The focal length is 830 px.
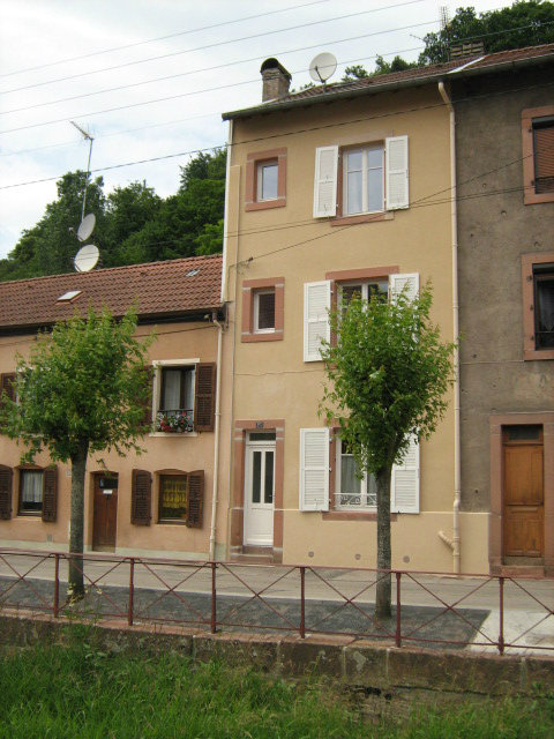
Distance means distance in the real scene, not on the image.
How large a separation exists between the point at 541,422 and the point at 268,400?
206 inches

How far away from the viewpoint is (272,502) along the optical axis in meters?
16.3

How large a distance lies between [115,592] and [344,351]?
15.8ft

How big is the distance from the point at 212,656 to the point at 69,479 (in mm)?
10231

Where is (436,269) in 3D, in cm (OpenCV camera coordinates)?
(293, -183, 1518)

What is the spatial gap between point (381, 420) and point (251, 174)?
8950mm

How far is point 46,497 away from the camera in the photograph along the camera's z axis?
1842 centimetres

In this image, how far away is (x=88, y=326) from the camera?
12188 millimetres

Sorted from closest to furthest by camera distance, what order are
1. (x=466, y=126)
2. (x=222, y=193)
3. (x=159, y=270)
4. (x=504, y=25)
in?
(x=466, y=126)
(x=159, y=270)
(x=504, y=25)
(x=222, y=193)

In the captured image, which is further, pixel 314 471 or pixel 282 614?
pixel 314 471

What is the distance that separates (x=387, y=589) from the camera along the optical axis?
9.61 m

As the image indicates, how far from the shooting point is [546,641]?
27.9 feet

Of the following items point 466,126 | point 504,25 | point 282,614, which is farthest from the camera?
point 504,25

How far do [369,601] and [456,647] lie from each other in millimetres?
3031

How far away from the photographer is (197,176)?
42344 millimetres

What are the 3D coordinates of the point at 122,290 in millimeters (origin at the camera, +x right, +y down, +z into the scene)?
(-3615, -1855, 19422)

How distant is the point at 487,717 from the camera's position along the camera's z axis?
737 cm

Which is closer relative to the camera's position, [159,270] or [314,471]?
[314,471]

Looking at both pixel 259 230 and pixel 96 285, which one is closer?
pixel 259 230

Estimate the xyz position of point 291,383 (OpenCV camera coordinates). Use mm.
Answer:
(282, 282, 16172)

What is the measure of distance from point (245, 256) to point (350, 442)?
766 cm

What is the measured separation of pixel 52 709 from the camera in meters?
8.48

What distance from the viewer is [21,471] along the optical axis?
19.2 m
